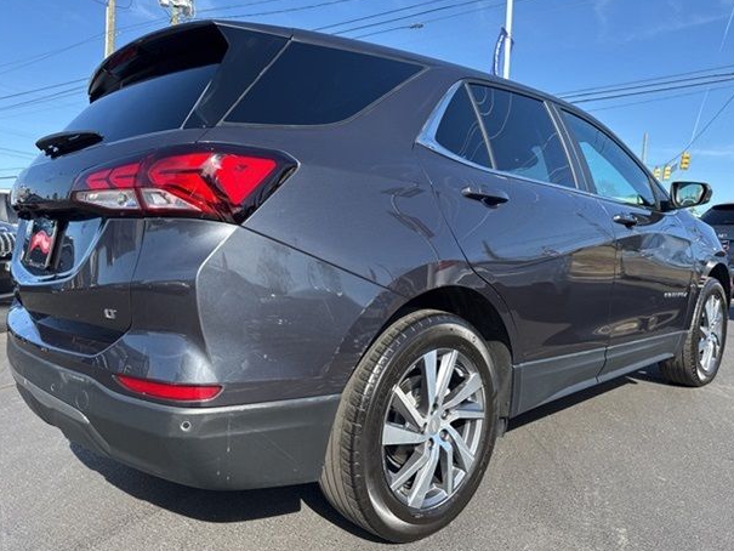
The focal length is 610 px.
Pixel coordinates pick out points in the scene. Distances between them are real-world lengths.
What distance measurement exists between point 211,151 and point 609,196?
2620 mm

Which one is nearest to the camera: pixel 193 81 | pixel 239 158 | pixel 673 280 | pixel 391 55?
pixel 239 158

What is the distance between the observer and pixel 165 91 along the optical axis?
7.42 ft

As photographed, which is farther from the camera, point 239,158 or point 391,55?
point 391,55

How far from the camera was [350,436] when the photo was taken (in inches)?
80.5

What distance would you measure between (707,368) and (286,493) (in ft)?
12.0

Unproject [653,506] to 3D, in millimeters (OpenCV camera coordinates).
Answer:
(1278, 1032, 2734)

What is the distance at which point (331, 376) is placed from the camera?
1985mm

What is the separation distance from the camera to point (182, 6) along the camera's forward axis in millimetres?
24622

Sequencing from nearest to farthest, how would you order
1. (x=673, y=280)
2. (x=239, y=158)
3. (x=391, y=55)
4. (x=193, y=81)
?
(x=239, y=158) → (x=193, y=81) → (x=391, y=55) → (x=673, y=280)

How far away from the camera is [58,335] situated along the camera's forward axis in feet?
7.02

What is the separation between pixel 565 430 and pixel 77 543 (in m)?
2.64

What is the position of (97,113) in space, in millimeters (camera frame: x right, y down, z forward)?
(-1138, -684, 2566)

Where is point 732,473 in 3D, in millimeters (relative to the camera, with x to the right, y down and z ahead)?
(1879, 1021, 3156)

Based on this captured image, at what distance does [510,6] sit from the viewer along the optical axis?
1738cm

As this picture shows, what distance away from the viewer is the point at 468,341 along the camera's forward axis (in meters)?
2.43

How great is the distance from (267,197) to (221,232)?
7.2 inches

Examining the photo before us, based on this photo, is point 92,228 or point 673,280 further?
point 673,280

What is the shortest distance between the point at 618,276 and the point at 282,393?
2.27m

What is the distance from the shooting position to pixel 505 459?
3161mm

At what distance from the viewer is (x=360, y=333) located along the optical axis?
203cm

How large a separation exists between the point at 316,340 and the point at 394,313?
40 centimetres

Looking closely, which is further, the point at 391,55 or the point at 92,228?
the point at 391,55
